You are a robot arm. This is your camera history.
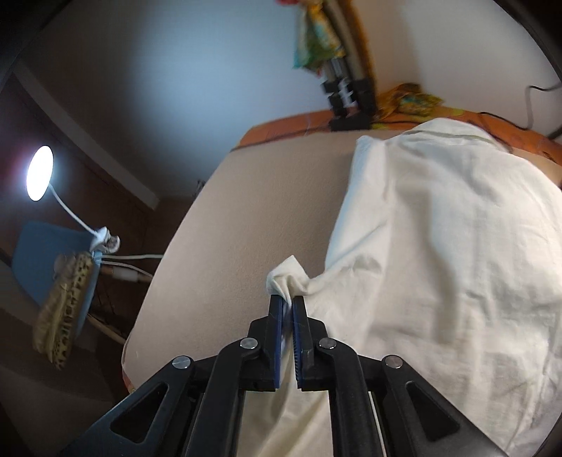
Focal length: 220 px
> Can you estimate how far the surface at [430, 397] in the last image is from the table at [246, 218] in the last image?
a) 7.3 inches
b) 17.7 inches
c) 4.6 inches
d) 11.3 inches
d)
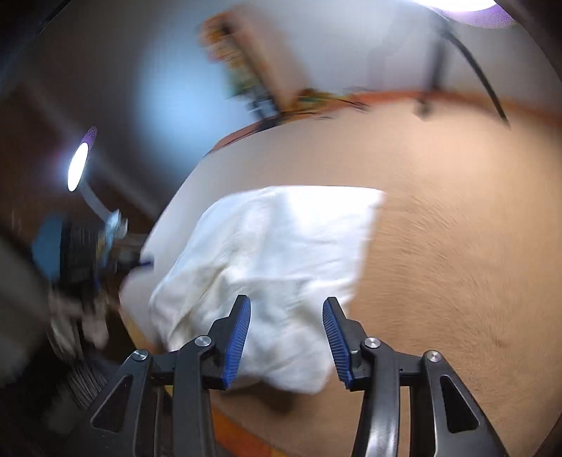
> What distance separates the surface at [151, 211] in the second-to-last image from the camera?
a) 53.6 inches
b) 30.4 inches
a)
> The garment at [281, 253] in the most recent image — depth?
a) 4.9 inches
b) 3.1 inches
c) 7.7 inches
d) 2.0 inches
c)
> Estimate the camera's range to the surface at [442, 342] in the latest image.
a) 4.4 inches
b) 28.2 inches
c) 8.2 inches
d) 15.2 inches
a)
